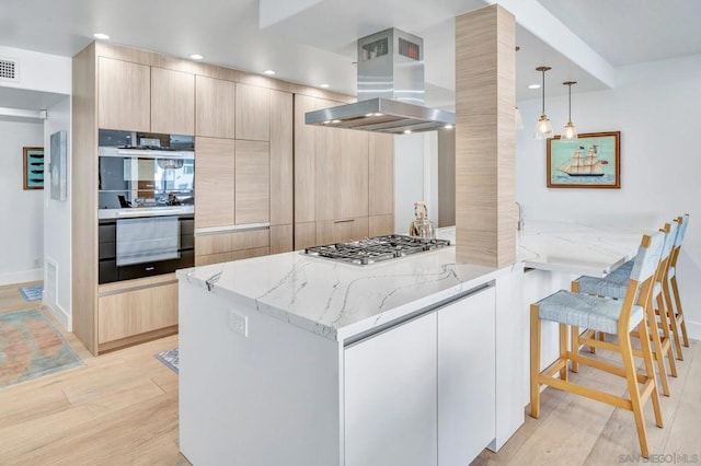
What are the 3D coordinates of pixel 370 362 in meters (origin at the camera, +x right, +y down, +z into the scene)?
(0.06, 0.42, 1.40)

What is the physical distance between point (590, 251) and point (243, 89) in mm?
3169

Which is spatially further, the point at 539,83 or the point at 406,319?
the point at 539,83

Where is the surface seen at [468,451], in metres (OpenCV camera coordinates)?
(0.52, 0.96, 1.93)

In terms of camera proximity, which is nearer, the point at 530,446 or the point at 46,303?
the point at 530,446

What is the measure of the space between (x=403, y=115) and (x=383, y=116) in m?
0.15

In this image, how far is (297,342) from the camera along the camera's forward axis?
1.42m

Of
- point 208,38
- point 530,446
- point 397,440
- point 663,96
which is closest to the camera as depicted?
point 397,440

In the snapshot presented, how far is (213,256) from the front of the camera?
3.95 meters

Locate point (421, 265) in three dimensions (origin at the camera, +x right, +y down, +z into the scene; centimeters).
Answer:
(36, 16, 223)

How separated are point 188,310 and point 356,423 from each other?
3.25 ft

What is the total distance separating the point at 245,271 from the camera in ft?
6.79

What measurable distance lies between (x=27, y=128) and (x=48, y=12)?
3.77 m

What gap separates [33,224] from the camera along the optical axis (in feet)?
19.2

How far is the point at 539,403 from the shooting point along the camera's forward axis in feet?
8.36

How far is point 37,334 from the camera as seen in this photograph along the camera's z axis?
12.7 feet

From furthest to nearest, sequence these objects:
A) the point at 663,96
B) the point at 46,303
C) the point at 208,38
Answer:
the point at 46,303 > the point at 663,96 > the point at 208,38

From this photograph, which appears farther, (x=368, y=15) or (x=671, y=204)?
(x=671, y=204)

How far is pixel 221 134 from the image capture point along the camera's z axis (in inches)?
155

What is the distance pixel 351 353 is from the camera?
133 cm

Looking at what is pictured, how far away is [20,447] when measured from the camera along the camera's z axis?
223cm

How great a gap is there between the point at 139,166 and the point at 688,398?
4.11 m

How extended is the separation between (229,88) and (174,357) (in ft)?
7.73
